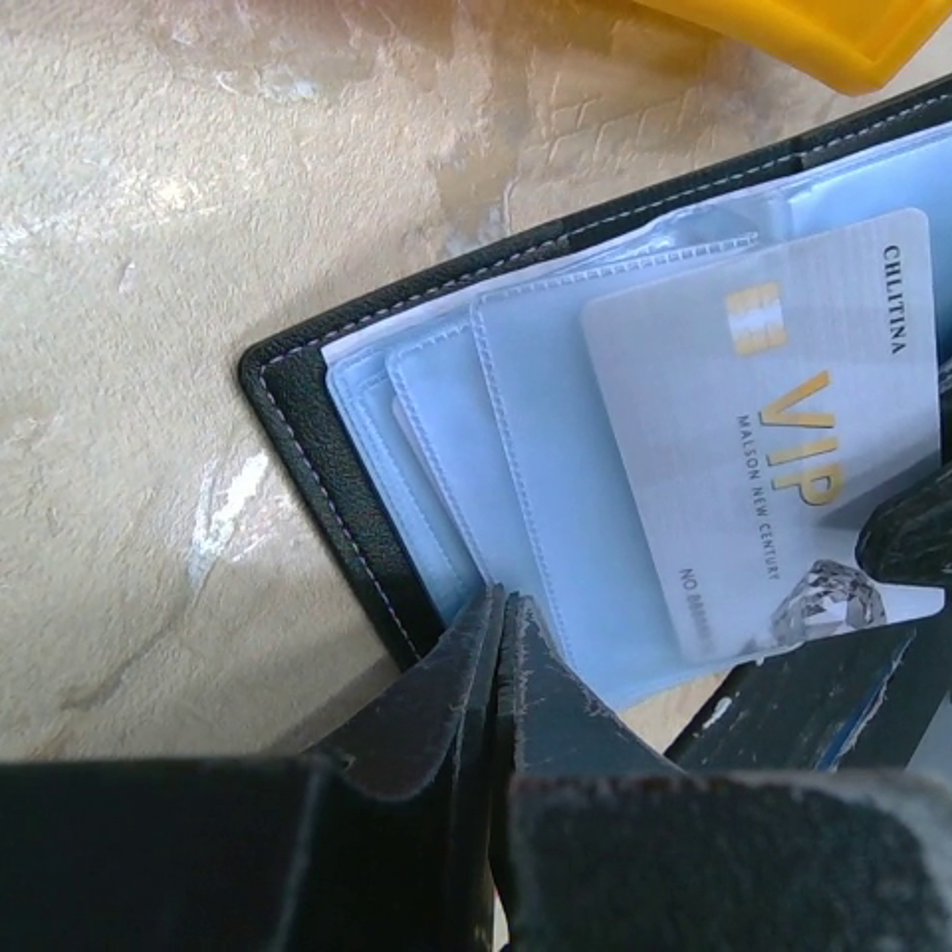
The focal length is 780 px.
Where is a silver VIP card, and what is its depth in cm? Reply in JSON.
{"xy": [772, 437], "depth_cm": 13.5}
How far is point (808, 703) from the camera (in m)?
0.256
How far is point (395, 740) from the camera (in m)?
0.080
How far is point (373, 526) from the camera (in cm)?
13.2
